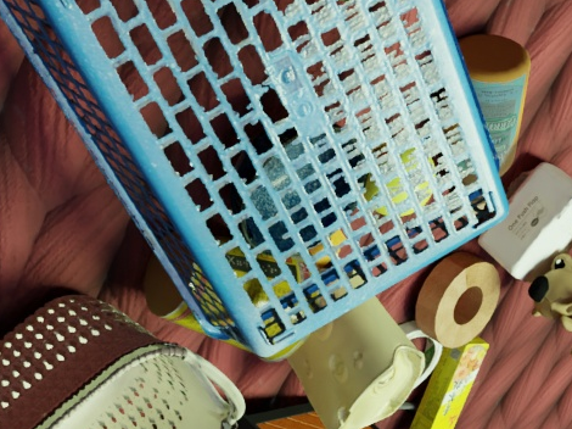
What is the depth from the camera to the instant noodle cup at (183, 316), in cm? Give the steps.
Edge pixels: (143, 279), (287, 357)
True size parallel to the image plane ~ 12.9 cm
Size in the image = sqrt((287 - 143)**2 + (357 - 279)**2) = 164 px
Focal length ~ 1120 px
Distance from the camera = focal length * true size / size in the image = 1120 * 12.9 / 164 = 88.1 cm
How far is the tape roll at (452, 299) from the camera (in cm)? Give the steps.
Edge pixels: (485, 259), (432, 338)
True size parallel to the image plane ~ 9.5 cm
Size in the image = sqrt((485 - 432)**2 + (338 - 259)**2) = 95 px
Distance from the camera = focal length * true size / size in the image = 1120 * 9.5 / 95 = 112.0 cm
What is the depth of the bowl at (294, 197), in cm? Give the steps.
Edge pixels: (242, 181), (376, 181)
True size parallel to the image plane ~ 10.3 cm
Size in the image = 376 - 242 = 134 px
Distance from the camera = focal length * true size / size in the image = 1120 * 10.3 / 134 = 86.1 cm
